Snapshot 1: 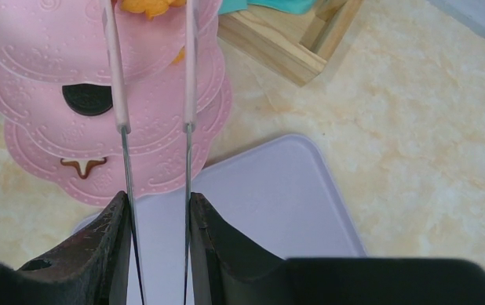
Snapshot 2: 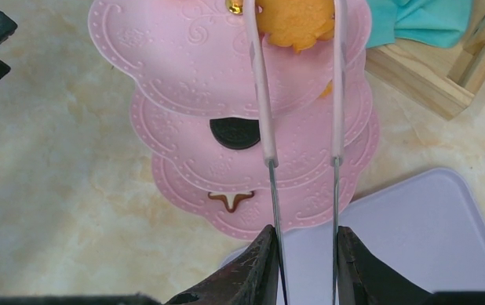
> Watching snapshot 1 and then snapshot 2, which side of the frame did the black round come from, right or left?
left
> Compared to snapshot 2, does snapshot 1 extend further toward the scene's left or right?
right
